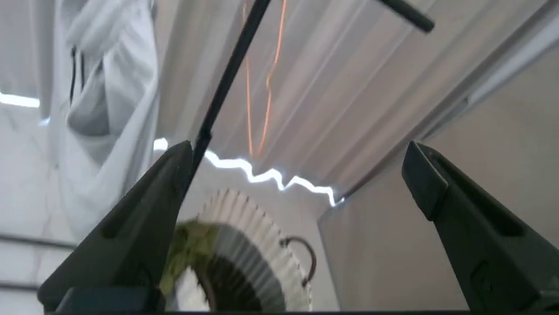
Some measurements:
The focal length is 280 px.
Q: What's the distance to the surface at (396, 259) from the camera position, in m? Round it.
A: Looks like 1.18 meters.
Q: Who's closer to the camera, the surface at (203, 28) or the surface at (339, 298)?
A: The surface at (203, 28) is closer to the camera.
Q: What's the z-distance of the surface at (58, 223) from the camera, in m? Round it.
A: About 0.99 meters from the camera.
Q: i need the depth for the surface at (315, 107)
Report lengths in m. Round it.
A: 1.36 meters.
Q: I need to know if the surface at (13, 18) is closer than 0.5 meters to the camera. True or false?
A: false
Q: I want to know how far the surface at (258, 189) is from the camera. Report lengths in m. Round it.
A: It's 1.58 meters away.
